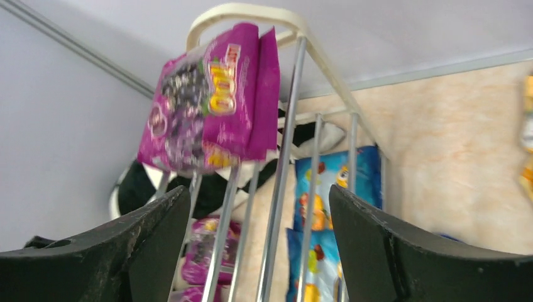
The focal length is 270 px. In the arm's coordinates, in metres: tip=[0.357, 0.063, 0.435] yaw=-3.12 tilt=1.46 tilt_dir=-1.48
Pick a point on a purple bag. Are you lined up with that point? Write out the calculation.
Purple bag: pixel (204, 126)
Going straight down, the gripper lands at: (409, 280)
Offset right in the picture ≈ -0.074 m
Offset up in the picture ≈ 0.090 m
Picture right, in the arm's axes = (cos(yaw), sin(yaw)) = (cos(-3.12), sin(-3.12)) = (-1.000, -0.022)
Picture up, in the arm's axes = (-sin(yaw), cos(yaw)) = (0.022, -1.000)
Move = offset right × picture right + offset up × picture up = -0.074 × (-1.000, -0.022) + 0.090 × (0.022, -1.000) = (0.076, -0.088) m
Target = tip + move = (0.357, 0.063) + (0.076, -0.088) = (0.433, -0.025) m
Length of the move = √(0.076² + (-0.088)²) = 0.116 m
Lined up (within 0.02 m)? 0.116 ≥ 0.02, so no
